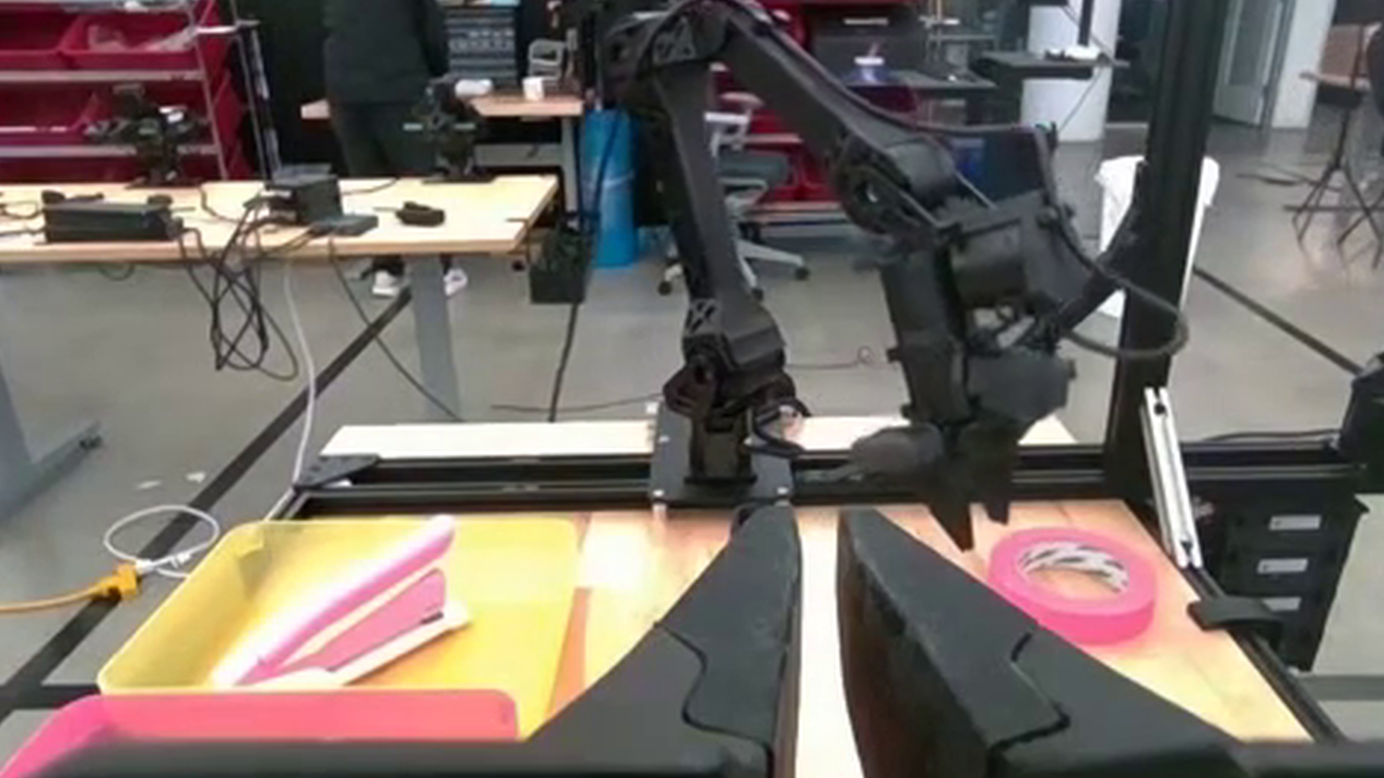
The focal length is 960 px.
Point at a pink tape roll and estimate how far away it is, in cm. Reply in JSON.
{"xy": [1098, 619], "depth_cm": 66.3}
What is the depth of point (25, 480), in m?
2.597
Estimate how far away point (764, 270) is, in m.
4.161
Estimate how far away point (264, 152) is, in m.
4.200
